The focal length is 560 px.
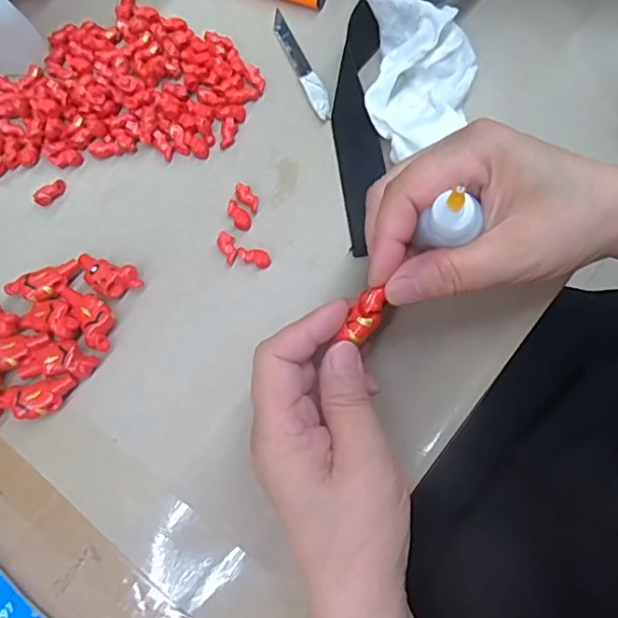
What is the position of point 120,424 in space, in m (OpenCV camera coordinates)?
(-0.096, 0.059, 0.283)

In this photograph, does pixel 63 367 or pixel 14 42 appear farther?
pixel 14 42

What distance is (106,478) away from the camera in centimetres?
27.7

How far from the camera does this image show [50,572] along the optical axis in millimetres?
268

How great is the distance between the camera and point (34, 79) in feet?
1.08

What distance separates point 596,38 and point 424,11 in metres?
0.11

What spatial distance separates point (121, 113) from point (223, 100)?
0.194 ft

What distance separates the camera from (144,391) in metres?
0.29

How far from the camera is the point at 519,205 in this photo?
216mm

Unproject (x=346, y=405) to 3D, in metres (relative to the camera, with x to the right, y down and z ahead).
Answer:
(0.015, 0.040, 0.228)

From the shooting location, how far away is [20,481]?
280 millimetres

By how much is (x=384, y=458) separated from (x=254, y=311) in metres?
0.11

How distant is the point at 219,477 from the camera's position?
27.6cm

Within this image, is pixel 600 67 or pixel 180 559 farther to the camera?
pixel 600 67

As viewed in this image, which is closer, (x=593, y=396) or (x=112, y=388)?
(x=112, y=388)

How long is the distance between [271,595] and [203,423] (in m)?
0.09

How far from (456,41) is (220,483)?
0.26 m

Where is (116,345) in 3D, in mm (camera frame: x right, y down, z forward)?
(-101, 19, 292)

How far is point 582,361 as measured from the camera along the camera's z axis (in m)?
0.36

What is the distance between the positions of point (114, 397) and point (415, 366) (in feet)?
0.51

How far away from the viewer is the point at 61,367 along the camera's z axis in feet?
0.92
